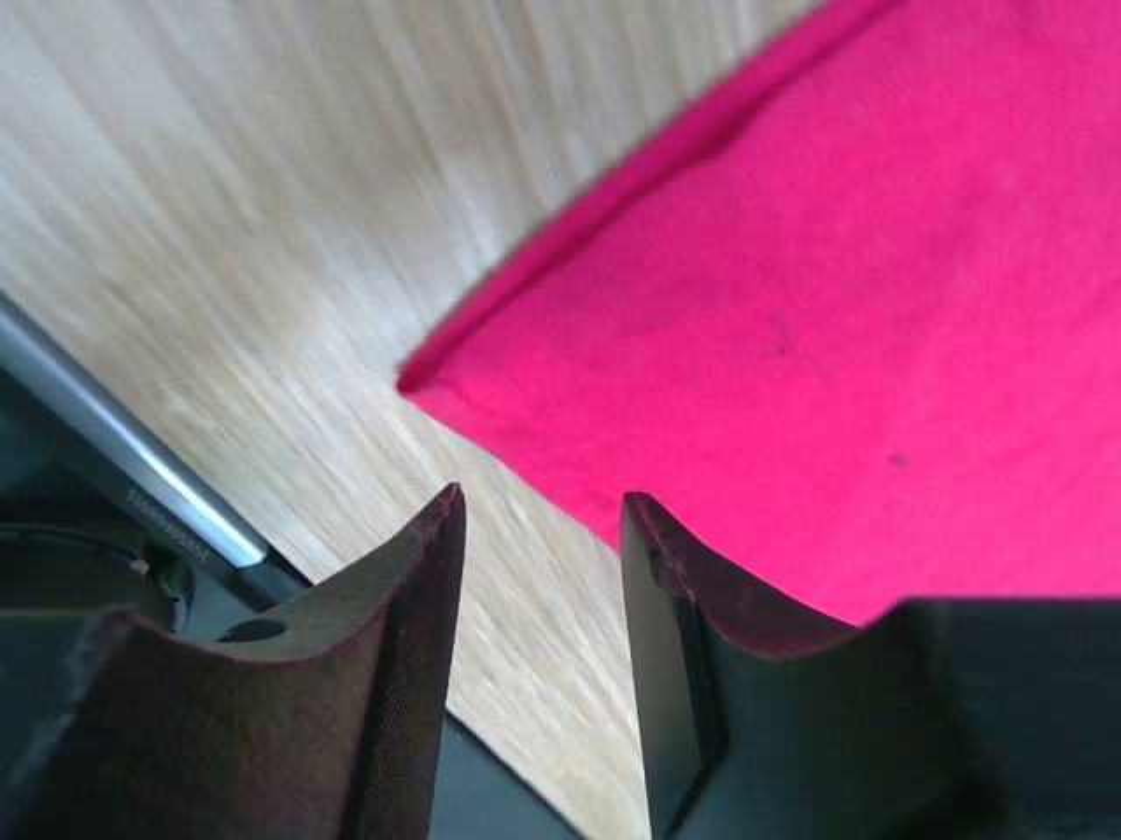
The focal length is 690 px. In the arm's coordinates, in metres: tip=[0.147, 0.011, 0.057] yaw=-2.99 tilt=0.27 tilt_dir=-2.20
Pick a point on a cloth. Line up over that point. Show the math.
Cloth: pixel (824, 324)
Where the gripper would land: (513, 378)
Gap right in the picture ≈ 0.088 m
Gap up in the picture ≈ 0.008 m
Picture right, in the arm's axes = (cos(yaw), sin(yaw)) = (cos(-2.99), sin(-2.99)) = (-0.989, -0.151)
Picture up, in the arm's axes = (-sin(yaw), cos(yaw)) = (0.151, -0.989)
Move = gap right × picture right + gap up × picture up = 0.088 × (-0.989, -0.151) + 0.008 × (0.151, -0.989) = (-0.086, -0.021) m
New position = tip + move = (0.147, 0.011) + (-0.086, -0.021) = (0.061, -0.010) m
Length of the move = √((-0.086)² + (-0.021)²) = 0.089 m
Lined up already (within 0.02 m)? 0.089 ≥ 0.02, so no
